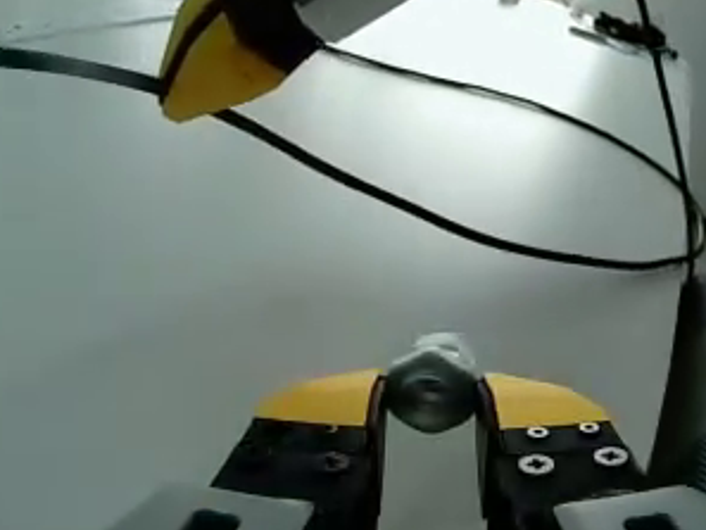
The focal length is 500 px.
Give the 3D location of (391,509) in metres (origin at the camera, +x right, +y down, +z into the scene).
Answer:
(0.011, 0.092, 0.172)

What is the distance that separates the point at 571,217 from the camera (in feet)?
1.190

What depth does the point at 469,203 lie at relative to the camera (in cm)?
34.6

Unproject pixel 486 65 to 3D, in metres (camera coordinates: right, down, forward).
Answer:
(0.182, -0.273, 0.637)

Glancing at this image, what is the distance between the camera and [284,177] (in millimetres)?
320

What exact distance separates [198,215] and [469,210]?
0.180 metres

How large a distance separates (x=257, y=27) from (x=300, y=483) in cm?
12.9

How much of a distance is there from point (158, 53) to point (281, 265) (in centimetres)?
29.6

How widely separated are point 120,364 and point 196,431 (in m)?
0.043

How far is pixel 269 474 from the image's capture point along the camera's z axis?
78 mm

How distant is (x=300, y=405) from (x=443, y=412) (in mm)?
41

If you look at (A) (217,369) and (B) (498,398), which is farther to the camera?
(A) (217,369)

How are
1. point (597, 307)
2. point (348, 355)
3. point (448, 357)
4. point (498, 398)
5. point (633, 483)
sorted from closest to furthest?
point (633, 483) → point (498, 398) → point (448, 357) → point (348, 355) → point (597, 307)

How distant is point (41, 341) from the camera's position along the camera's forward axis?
18.5 centimetres

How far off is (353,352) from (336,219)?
0.325 feet

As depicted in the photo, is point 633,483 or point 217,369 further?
point 217,369

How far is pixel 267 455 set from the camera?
0.083 m

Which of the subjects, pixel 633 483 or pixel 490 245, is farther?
pixel 490 245

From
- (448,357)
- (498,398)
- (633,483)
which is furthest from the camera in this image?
(448,357)

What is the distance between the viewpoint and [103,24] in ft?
1.484

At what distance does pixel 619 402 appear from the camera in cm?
22.6

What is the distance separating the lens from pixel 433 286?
0.273 metres

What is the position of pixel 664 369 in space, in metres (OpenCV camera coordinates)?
(0.174, 0.070, 0.248)
